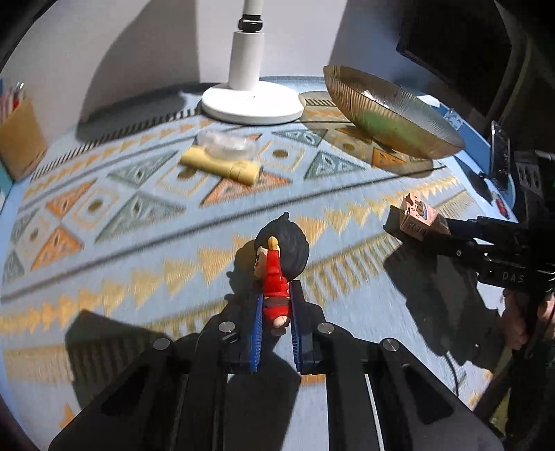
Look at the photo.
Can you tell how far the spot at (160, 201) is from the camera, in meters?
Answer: Estimated at 0.162 m.
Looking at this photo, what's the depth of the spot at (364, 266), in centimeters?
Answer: Around 15.5 cm.
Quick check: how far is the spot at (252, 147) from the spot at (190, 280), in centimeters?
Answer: My estimate is 13.1 cm.
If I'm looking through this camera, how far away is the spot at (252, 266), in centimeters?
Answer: The camera is 14.3 cm from the spot at (252, 266).
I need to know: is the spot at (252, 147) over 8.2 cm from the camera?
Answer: yes
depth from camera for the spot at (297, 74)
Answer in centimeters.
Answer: About 35.3 cm.
